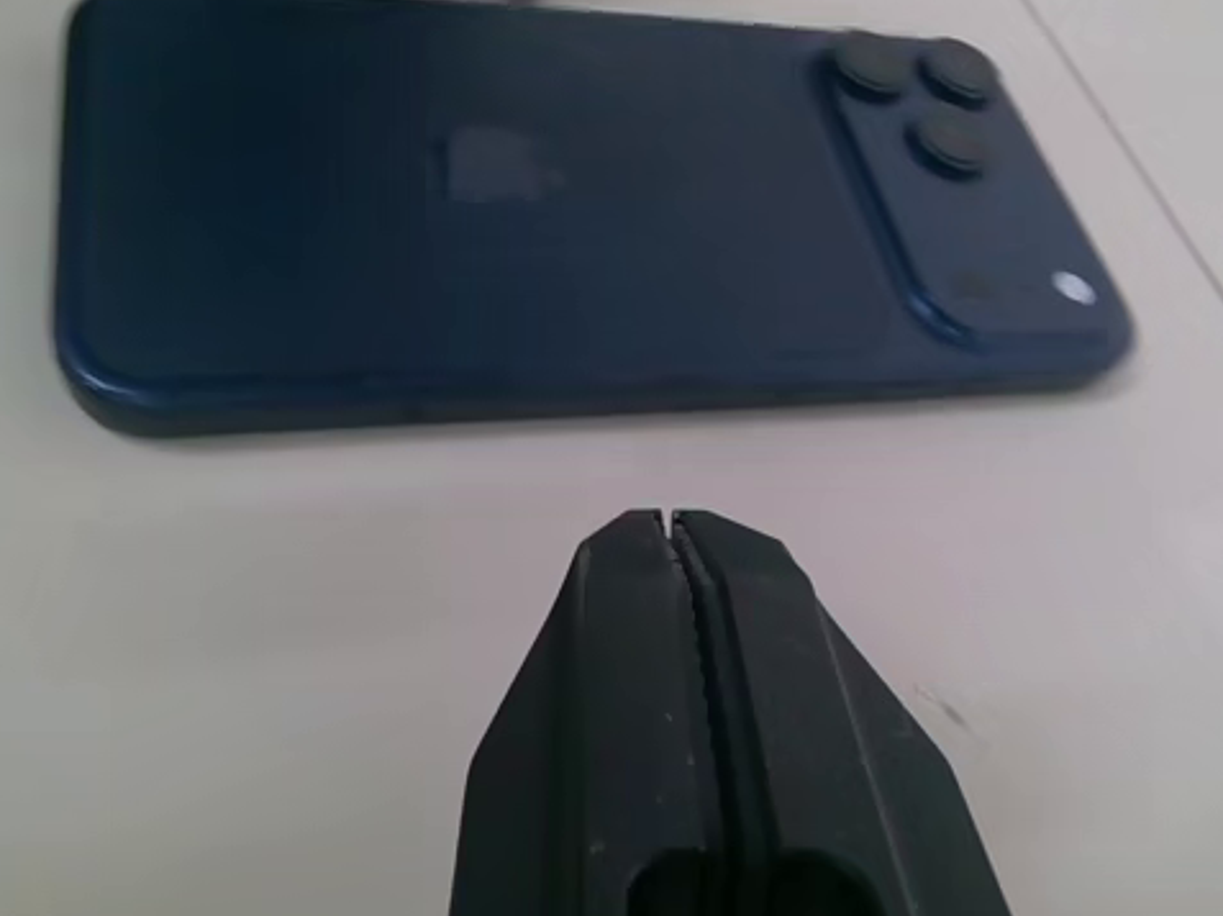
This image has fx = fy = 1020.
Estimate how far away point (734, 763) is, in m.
0.063
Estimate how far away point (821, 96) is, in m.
0.222
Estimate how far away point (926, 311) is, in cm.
19.9
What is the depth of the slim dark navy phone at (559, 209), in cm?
20.3
